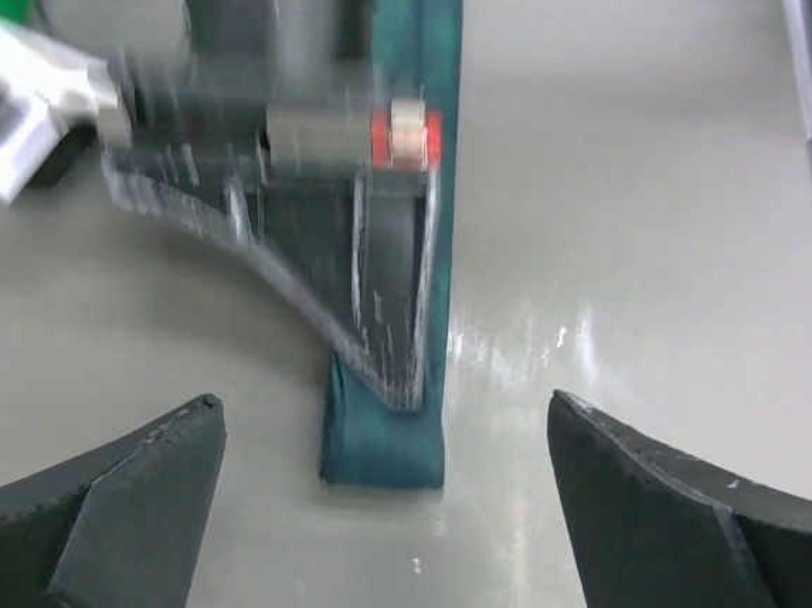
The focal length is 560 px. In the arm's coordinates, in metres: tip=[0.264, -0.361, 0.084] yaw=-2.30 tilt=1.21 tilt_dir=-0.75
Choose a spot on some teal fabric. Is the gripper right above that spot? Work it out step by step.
Teal fabric: pixel (374, 445)
Going straight down, the gripper lands at: (378, 433)
Error right in the image ≈ -0.002 m
Error up in the image ≈ -0.004 m
Image right, in the arm's axes = (cos(yaw), sin(yaw)) = (cos(-2.30), sin(-2.30)) = (-0.666, -0.746)
Image up, in the arm's axes = (-sin(yaw), cos(yaw)) = (0.746, -0.666)
Move = error right · image right + error up · image up = -0.002 · (-0.666, -0.746) + (-0.004) · (0.746, -0.666) = (-0.002, 0.004) m
Goal = tip + move = (0.264, -0.361) + (-0.002, 0.004) = (0.262, -0.357) m
Length of the move = √((-0.002)² + 0.004²) = 0.004 m
Lined up (within 0.02 m)? 0.004 < 0.02, so yes
